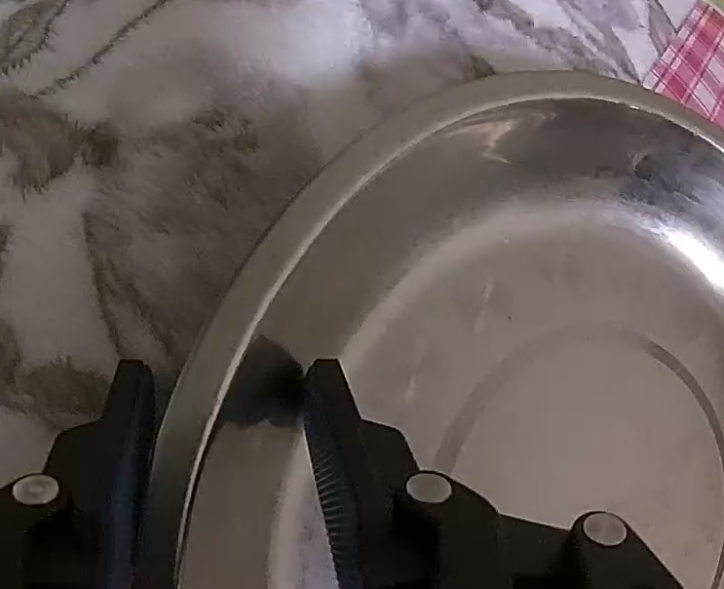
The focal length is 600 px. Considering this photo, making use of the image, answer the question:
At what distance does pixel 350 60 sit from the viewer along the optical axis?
0.167m

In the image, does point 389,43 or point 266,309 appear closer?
point 266,309

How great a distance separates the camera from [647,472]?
0.506 ft

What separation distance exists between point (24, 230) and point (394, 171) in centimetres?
8.7

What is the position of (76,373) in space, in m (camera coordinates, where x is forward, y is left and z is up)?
(0.120, 0.061, -0.018)

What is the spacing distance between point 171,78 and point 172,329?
0.228ft

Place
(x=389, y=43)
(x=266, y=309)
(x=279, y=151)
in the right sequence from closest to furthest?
(x=266, y=309), (x=279, y=151), (x=389, y=43)

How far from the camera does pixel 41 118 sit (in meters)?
0.133

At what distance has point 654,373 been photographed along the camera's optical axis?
0.534 ft

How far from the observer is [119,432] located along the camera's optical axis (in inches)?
3.49

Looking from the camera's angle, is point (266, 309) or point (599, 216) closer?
point (266, 309)

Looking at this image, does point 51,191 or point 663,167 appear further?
point 663,167

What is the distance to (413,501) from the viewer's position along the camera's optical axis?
0.262ft

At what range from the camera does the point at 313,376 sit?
0.112m

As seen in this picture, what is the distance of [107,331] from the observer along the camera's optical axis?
125 millimetres

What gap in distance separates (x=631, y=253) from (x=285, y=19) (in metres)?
0.125

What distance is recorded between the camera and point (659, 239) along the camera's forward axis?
170 mm

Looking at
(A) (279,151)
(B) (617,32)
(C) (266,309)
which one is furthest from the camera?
(B) (617,32)

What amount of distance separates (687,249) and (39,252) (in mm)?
187

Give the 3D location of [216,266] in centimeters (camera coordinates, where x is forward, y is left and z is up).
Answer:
(13.7, 3.4, 0.6)

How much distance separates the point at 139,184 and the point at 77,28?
0.183 feet

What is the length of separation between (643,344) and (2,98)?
0.193m

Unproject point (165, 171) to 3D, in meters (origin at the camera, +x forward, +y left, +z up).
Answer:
(0.140, 0.048, 0.030)
